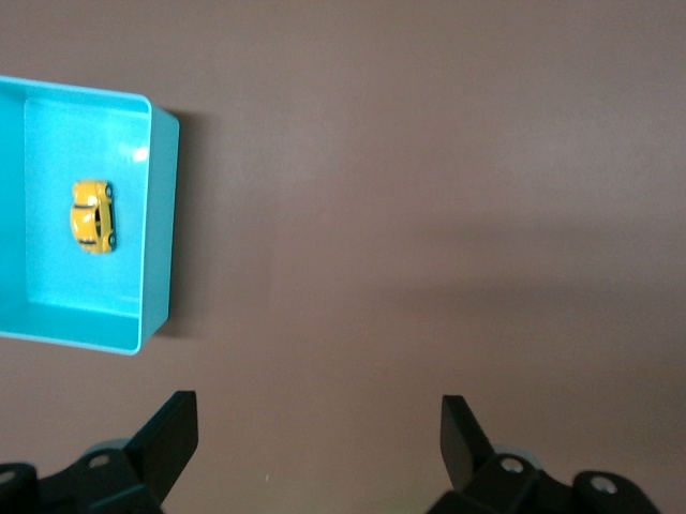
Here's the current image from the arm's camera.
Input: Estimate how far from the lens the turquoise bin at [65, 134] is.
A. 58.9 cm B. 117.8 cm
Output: A
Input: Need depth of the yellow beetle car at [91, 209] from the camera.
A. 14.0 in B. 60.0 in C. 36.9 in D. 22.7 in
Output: D
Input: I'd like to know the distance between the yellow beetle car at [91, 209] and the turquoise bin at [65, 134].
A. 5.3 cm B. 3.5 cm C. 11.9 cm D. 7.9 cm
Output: C
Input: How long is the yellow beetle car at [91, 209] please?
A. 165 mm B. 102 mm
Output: B
